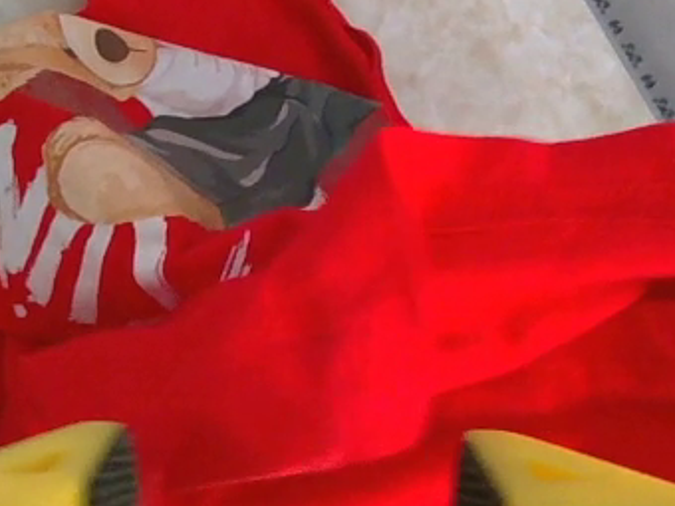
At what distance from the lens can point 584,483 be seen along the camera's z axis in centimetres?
8.0

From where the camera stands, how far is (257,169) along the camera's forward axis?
0.326m

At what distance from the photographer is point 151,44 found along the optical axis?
326 millimetres

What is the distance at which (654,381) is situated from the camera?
0.469ft

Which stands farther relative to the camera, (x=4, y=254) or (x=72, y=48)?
(x=72, y=48)

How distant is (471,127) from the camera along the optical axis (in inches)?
20.21

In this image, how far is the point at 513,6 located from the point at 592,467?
554mm

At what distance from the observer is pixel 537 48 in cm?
58.7

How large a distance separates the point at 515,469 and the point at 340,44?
36.0 cm

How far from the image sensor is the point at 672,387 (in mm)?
143

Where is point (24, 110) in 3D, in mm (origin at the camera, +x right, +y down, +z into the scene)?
(-104, -47, 250)

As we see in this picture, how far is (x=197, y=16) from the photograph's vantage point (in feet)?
1.261

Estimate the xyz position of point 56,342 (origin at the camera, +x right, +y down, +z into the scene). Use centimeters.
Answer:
(-8.9, 2.8, 24.5)

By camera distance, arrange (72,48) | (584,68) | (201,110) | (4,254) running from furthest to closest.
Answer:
(584,68) > (201,110) > (72,48) > (4,254)

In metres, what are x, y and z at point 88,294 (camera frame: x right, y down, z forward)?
(-0.075, 0.012, 0.234)

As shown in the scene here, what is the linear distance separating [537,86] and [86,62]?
1.211ft

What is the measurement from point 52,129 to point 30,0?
140mm

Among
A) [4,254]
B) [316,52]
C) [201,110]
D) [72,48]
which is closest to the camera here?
[4,254]

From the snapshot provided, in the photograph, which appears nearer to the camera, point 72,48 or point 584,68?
point 72,48

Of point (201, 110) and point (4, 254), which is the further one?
point (201, 110)

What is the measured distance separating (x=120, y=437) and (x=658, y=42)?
0.740m

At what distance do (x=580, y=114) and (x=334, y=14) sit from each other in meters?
0.244

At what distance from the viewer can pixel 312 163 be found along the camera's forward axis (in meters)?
0.346
